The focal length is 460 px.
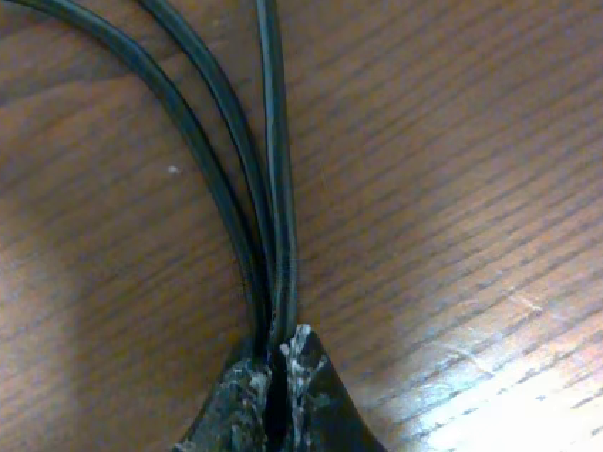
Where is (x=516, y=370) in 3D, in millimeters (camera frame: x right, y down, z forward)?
(43, 29, 96)

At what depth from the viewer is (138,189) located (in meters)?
0.10

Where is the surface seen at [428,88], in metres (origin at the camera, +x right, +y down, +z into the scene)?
(0.026, -0.028, 0.096)

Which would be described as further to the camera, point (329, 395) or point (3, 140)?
point (3, 140)

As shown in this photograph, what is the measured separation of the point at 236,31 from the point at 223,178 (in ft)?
0.10

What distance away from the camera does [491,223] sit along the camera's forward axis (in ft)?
0.32

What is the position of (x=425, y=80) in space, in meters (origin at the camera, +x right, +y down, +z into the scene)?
(0.026, -0.030, 0.096)

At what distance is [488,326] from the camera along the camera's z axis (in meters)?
0.10

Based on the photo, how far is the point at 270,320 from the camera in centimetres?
9.3

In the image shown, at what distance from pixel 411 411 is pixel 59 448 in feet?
0.24

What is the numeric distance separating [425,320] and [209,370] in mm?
45

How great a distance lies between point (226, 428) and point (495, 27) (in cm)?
9.2

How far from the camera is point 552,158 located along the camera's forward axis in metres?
0.10

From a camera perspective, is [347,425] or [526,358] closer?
[347,425]

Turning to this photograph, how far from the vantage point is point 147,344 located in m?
0.10

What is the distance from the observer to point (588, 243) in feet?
0.32

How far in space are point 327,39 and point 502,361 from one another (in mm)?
75

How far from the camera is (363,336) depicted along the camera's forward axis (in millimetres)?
95

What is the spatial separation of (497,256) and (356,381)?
0.04 m

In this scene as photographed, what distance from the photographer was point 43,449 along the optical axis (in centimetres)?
9.4

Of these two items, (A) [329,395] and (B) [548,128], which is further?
(B) [548,128]
